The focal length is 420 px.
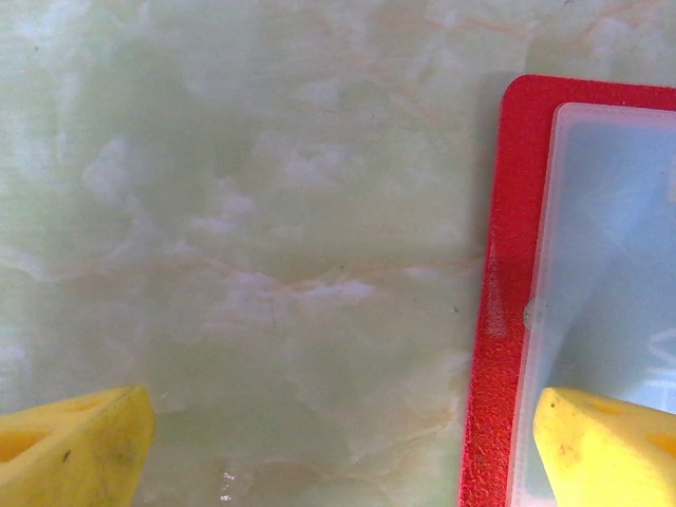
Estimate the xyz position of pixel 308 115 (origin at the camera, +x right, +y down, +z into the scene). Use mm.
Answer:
(-7, -34, 101)

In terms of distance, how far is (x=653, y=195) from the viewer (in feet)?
0.314

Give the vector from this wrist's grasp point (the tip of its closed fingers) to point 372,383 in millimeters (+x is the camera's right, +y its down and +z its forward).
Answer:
(7, 1, 3)

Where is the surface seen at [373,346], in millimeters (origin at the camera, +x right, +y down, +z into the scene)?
(8, 22, 99)

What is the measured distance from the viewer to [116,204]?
10.1cm

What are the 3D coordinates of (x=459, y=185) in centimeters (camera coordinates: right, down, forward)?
(2.9, -1.6, 10.0)

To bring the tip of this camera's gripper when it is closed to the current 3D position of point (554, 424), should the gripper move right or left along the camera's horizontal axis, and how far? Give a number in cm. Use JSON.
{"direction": "right", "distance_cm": 4.5}

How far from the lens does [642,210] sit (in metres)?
0.096

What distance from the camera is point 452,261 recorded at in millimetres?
99

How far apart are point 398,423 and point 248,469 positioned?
0.037 metres

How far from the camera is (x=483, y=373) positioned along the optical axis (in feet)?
0.320

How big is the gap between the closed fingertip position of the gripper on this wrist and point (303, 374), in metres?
0.010

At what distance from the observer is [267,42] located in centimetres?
10.2

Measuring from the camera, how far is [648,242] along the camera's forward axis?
0.316 feet

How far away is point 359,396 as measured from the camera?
9.8 centimetres

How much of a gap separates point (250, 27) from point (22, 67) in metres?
0.058

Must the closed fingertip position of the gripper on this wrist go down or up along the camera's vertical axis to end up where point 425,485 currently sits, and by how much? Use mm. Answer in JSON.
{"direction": "down", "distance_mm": 25}

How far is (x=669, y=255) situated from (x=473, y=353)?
0.051 metres

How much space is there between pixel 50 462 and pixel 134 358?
1.52 inches

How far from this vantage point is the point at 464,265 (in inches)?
3.90

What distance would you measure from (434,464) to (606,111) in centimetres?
9.3

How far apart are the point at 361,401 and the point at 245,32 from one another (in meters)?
0.095
